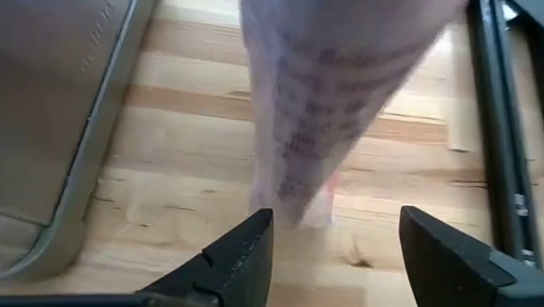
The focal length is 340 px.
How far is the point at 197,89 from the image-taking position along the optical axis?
0.824 feet

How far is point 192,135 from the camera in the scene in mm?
238

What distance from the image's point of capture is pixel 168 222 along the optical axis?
21.5 cm

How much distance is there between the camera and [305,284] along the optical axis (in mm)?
204

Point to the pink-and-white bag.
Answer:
(331, 99)

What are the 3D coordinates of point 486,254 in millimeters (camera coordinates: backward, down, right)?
(-68, 21, 45)

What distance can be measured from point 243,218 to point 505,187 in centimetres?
17.4

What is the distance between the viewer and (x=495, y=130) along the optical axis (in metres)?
0.232

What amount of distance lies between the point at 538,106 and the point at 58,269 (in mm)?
340

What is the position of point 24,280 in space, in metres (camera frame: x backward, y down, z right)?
(-0.189, 0.067, -0.128)

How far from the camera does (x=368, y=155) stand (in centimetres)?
23.8

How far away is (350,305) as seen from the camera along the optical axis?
20.1cm

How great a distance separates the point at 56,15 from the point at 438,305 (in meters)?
0.194

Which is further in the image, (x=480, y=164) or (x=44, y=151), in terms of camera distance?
(x=480, y=164)

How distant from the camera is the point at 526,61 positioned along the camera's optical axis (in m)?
0.260

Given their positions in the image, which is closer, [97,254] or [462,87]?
[97,254]

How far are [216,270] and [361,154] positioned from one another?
0.616 ft

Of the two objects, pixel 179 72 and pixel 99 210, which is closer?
pixel 99 210
